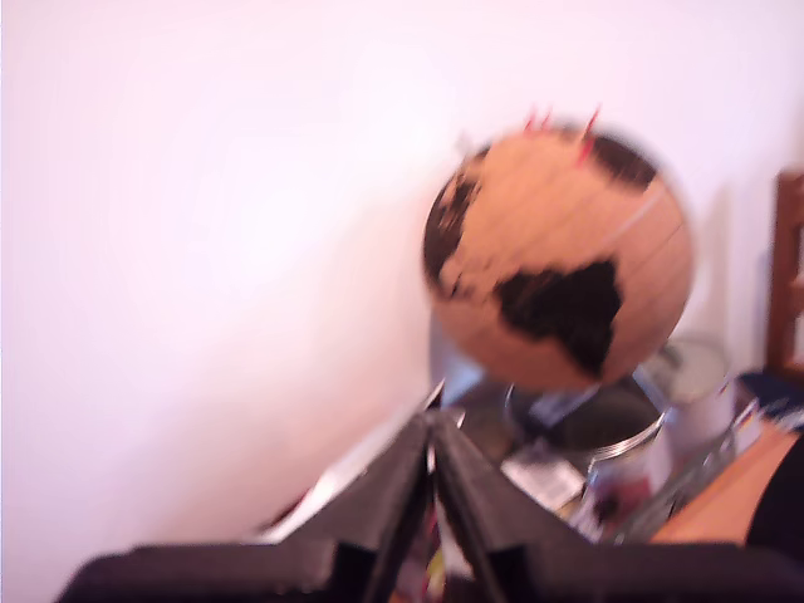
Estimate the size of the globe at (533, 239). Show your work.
True span: about 22.5 cm
Edge pixels: (454, 174), (661, 343)
Span in pixels = sqrt((661 - 454)^2 + (343 - 174)^2) = 267 px
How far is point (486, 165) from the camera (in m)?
0.468
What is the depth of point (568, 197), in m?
0.424
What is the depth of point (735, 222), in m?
0.858
